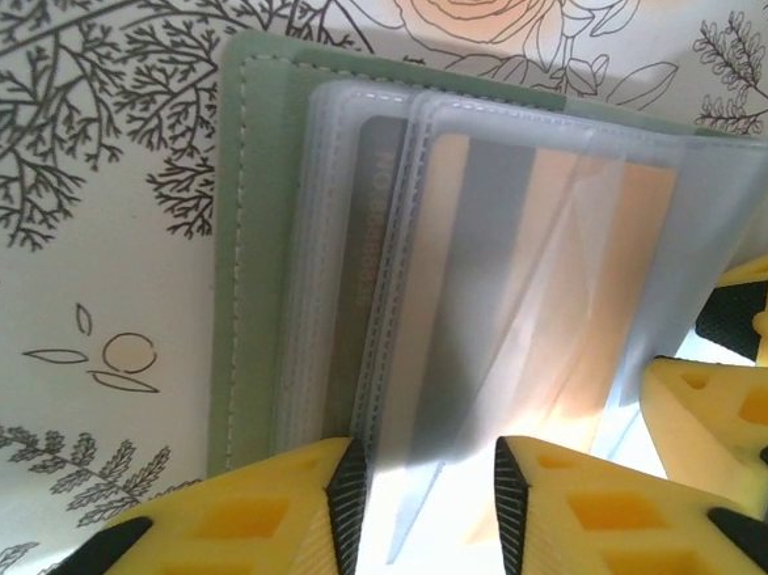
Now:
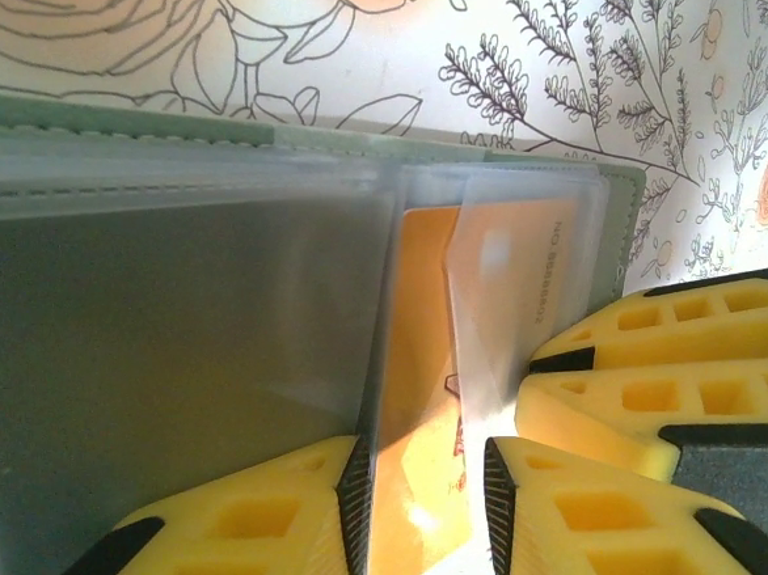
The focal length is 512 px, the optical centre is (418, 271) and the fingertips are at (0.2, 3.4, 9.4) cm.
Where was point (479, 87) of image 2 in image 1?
[723, 57]
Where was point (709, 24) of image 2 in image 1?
out of view
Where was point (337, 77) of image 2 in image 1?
[622, 47]
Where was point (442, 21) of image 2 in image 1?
[701, 2]
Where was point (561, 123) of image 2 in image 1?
out of view
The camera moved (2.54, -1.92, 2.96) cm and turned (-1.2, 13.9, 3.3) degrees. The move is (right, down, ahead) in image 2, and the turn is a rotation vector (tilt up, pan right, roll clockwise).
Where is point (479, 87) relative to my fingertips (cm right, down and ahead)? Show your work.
Match in image 1: (723, 57)
Lens distortion: small
With the camera's turn undone = (723, 57) rotated by (1.2, -13.9, -3.3) degrees = (564, 54)
Disparity in x = 564 - 479 = 85 px
Pixels from centre = 564 - 418 = 146 px
Depth = (focal length * move right - pixels from centre * move ahead) / disparity = (512 * 2.54 - 146 * 2.96) / 85 = (1300.48 - 432.16) / 85 = 868.32 / 85 = 10.2 cm
Right of the camera = (x - centre x) * depth / focal length = (479 - 418) * 10.2 / 512 = 1.2 cm
Down from the camera = (y - centre y) * depth / focal length = (87 - 271) * 10.2 / 512 = -3.7 cm
From the fingertips = (right, down, depth) - fingertips = (1.2, -3.7, 10.2) - (0.2, 3.4, 9.4) = (1.0, -7.1, 0.8) cm
Between the fingers? no
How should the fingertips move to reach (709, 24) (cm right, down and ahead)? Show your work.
Match in image 1: out of view, so can't triangulate
Depth: about 14.7 cm
Right of the camera: about 8.5 cm
Down from the camera: about -7.2 cm
From the fingertips = (right, down, depth) - fingertips = (8.5, -7.2, 14.7) - (0.2, 3.4, 9.4) = (8.3, -10.6, 5.3) cm
Between the fingers? no
